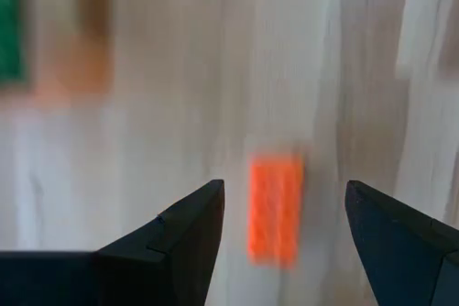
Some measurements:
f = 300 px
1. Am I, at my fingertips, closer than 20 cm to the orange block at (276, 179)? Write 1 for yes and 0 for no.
1
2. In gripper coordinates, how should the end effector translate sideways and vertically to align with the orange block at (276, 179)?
left 0.3 cm; down 2.7 cm
